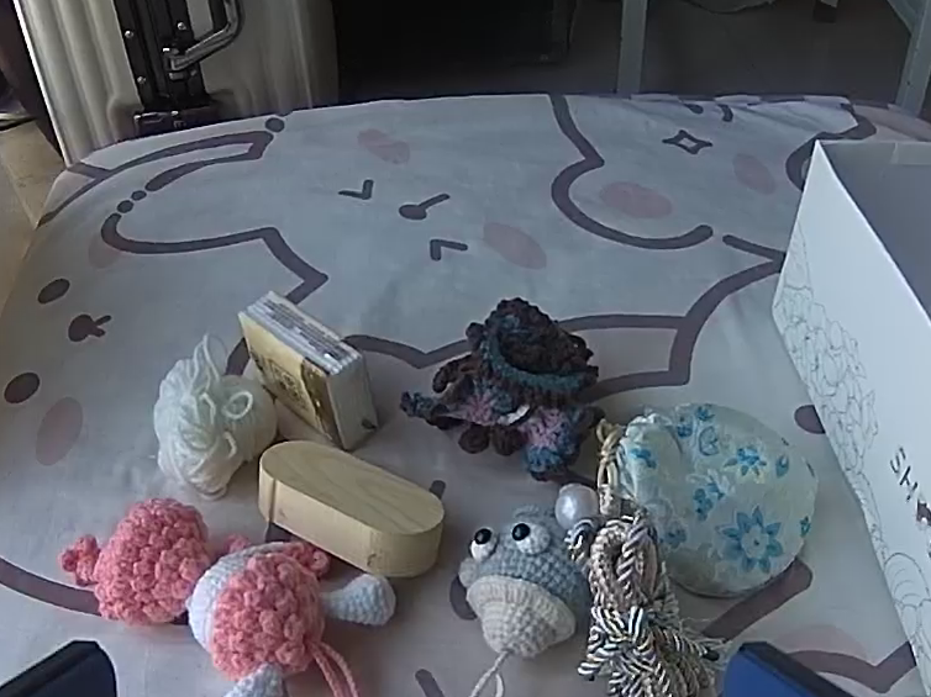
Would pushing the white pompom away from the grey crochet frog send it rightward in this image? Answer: No
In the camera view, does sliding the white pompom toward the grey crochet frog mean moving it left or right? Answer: Right
